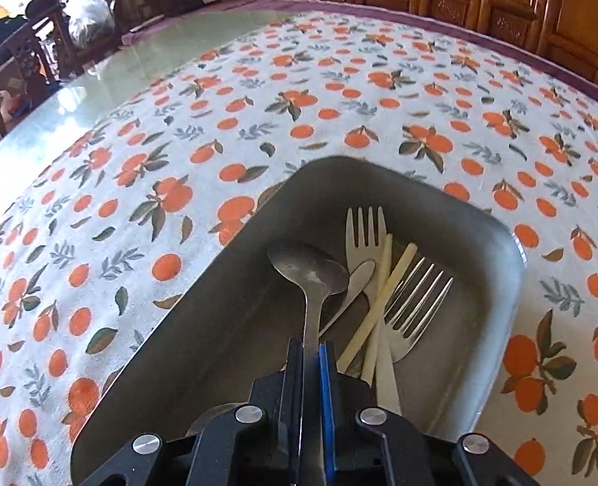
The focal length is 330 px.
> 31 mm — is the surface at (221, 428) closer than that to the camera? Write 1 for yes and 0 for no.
0
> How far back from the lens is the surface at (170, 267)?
205 mm.
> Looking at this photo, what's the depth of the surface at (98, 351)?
171 mm.
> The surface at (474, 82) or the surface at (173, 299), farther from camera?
The surface at (474, 82).
